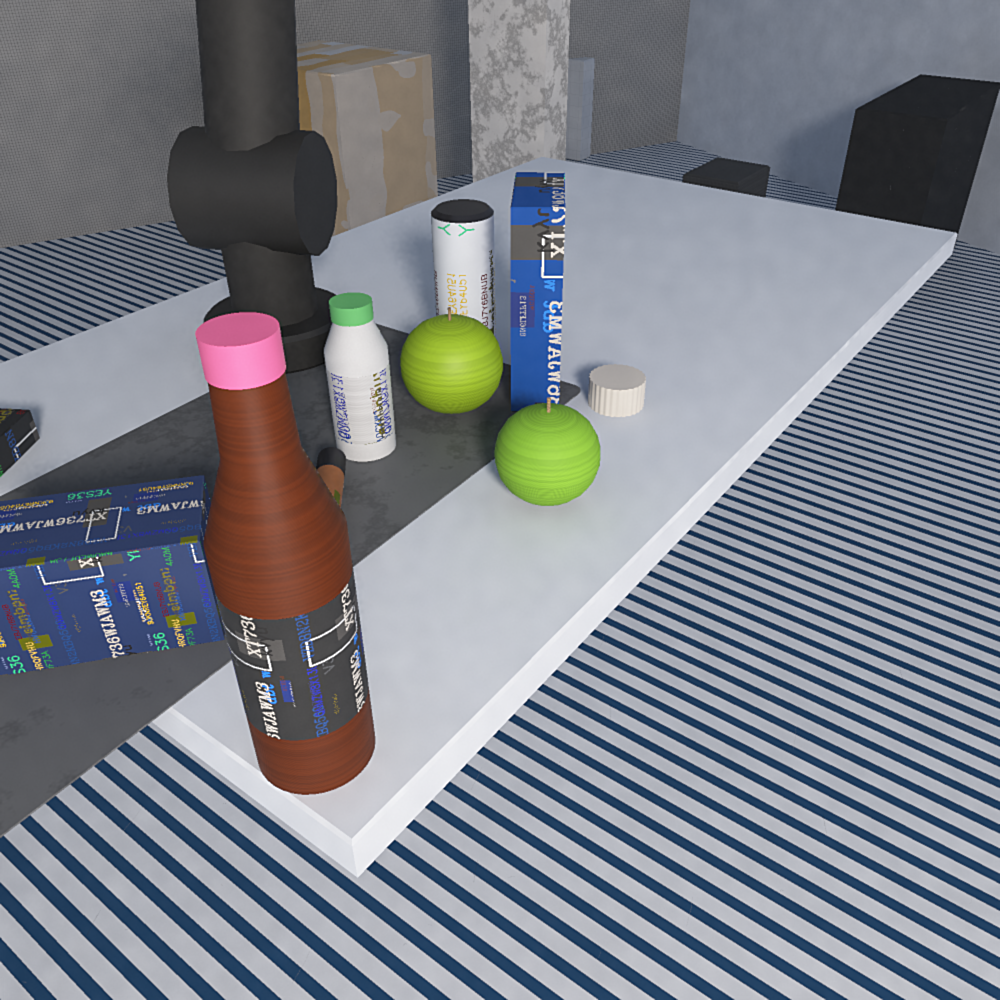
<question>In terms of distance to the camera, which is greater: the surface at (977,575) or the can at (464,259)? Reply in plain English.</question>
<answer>The surface at (977,575), it's more distant.</answer>
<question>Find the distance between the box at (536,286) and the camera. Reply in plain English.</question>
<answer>About 679 mm from the camera.</answer>
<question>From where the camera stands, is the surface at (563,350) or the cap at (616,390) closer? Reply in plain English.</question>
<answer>The cap at (616,390) sits closer.</answer>
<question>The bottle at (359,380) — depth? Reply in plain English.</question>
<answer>The depth is 644 mm.</answer>
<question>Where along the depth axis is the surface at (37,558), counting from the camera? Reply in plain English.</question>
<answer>Roughly 473 mm from the viewpoint.</answer>
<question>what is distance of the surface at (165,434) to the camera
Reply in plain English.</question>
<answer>I'd estimate 718 mm.</answer>
